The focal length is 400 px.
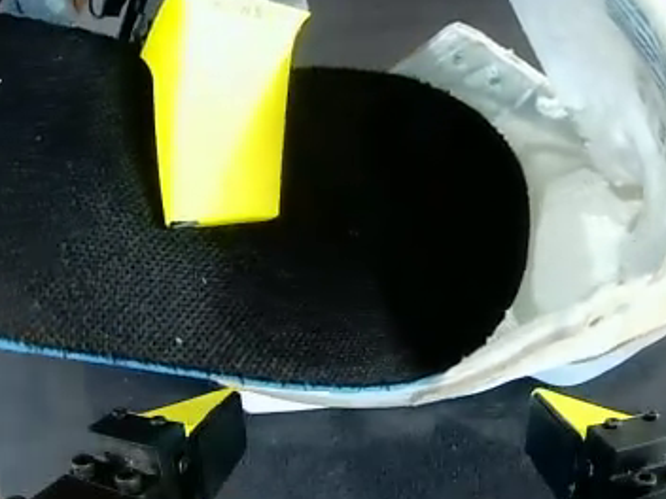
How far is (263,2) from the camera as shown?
0.192 feet

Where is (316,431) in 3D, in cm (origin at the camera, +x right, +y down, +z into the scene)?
(-1.0, 8.7, 17.6)

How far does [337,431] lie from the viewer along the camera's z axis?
0.573 ft

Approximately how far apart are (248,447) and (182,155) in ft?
0.540

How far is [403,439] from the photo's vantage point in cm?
16.8

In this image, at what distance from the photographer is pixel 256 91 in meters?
0.063

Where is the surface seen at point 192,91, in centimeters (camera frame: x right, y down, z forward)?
(-2.3, -2.5, 5.7)

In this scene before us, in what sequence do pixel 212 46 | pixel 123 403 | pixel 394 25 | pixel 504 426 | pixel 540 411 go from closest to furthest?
pixel 212 46 < pixel 540 411 < pixel 504 426 < pixel 123 403 < pixel 394 25

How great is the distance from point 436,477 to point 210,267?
0.155m

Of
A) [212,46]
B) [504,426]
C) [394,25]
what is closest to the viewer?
[212,46]

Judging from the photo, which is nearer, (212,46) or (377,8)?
(212,46)

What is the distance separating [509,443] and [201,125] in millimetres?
181

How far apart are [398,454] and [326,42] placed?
27.3 centimetres

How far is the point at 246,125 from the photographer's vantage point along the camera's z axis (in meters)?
0.064

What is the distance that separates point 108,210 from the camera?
5.7cm

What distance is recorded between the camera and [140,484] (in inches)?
2.32

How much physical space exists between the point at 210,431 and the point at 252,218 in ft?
0.192

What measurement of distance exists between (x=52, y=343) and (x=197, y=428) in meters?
0.046

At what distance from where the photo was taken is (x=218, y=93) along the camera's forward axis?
59 mm

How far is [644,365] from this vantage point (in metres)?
0.155

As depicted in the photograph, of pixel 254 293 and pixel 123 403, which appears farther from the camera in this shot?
pixel 123 403

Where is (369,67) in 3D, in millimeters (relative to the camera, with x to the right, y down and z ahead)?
(23, -126, 253)

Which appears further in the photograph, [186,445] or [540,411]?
[540,411]
